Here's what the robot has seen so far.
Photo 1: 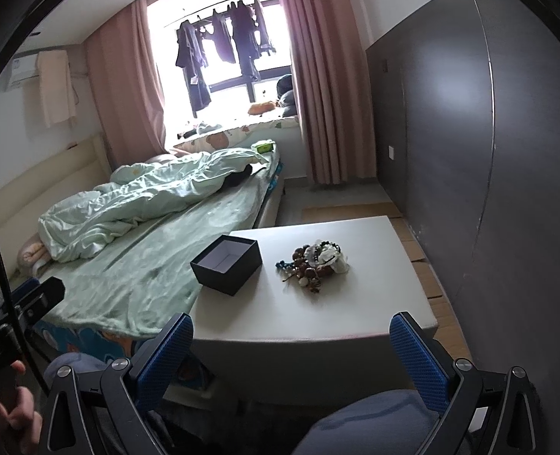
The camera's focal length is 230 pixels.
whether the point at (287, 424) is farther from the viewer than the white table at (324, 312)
Yes.
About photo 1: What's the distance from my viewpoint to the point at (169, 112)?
Seen from the camera, the point at (169, 112) lies at a depth of 208.0 centimetres.
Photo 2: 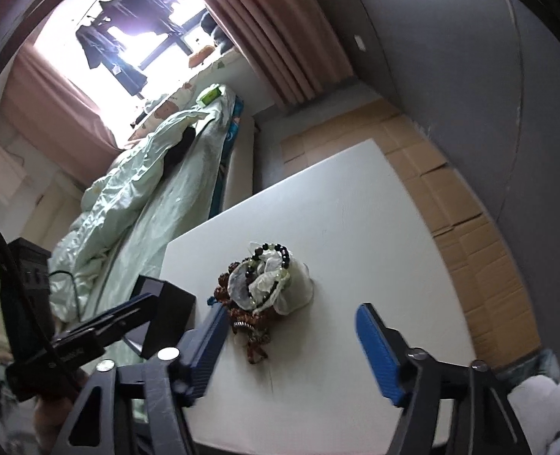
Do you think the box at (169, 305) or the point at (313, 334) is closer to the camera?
Looking at the box at (169, 305) and the point at (313, 334), what sits nearer the lens is the point at (313, 334).
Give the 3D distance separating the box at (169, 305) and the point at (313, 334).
The box at (169, 305) and the point at (313, 334) sit about 19.9 centimetres from each other.
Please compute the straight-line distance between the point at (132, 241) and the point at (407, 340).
The actual distance between the point at (132, 241) and the point at (407, 340) is close to 72.9 centimetres.
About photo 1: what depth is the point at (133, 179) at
Along the camera's viewing axis, the point at (133, 179) is 143.6 centimetres out.
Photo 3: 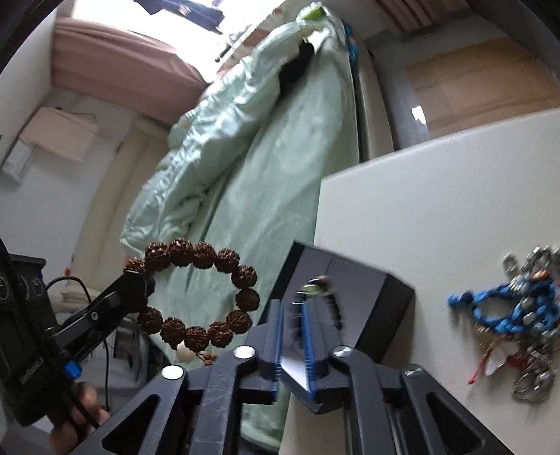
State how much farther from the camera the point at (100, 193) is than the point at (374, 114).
The point at (100, 193) is farther from the camera than the point at (374, 114) by 113.9 centimetres.
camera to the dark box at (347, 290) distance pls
The depth of the dark box at (347, 290) is 15.1 centimetres.
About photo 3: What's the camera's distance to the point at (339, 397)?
The camera depth at the point at (339, 397) is 6.1 centimetres.
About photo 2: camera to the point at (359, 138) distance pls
The point at (359, 138) sits 101.9 centimetres from the camera.
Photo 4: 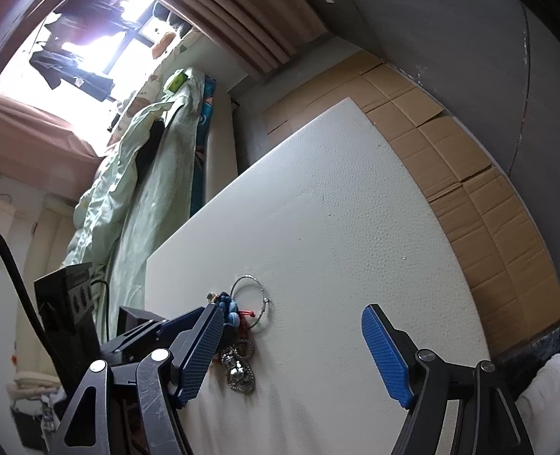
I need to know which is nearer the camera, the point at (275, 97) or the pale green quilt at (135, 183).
In the comparison between the point at (275, 97) and the pale green quilt at (135, 183), the closer to the camera is the pale green quilt at (135, 183).
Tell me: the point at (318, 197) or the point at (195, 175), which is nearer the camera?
The nearer to the camera, of the point at (318, 197) and the point at (195, 175), is the point at (318, 197).
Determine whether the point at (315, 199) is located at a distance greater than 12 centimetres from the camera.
Yes.
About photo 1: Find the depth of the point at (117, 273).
The point at (117, 273) has a depth from the camera of 58.9 centimetres.
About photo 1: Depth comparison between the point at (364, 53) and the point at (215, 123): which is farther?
Of the point at (364, 53) and the point at (215, 123), the camera is farther from the point at (215, 123).
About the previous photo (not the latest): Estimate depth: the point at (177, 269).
The camera sees the point at (177, 269) at a depth of 72.0 centimetres.
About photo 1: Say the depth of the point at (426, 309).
Judging by eye, the point at (426, 309) is 30.3 centimetres from the camera.
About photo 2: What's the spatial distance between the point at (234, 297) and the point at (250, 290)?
The distance of the point at (234, 297) from the point at (250, 290) is about 2.4 centimetres.
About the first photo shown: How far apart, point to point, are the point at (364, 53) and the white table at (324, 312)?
The actual distance between the point at (364, 53) and the white table at (324, 312) is close to 193.5 centimetres.
